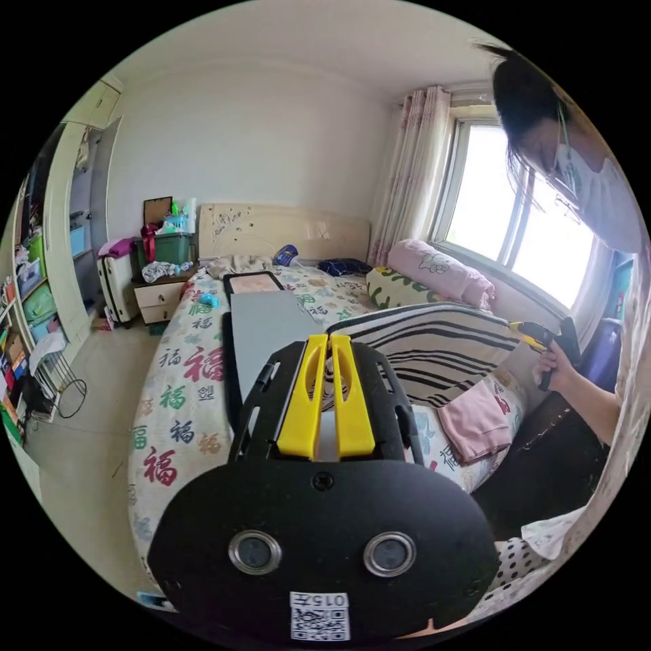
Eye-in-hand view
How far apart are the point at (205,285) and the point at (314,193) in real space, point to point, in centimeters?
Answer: about 175 cm
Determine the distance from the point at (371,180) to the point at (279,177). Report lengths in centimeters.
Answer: about 132 cm
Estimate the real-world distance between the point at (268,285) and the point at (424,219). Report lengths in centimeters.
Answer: about 182 cm
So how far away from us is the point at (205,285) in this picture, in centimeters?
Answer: about 144 cm
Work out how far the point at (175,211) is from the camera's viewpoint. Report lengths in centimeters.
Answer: about 131 cm
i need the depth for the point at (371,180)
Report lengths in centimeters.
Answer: about 218 cm
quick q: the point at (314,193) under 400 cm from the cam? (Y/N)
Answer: Y
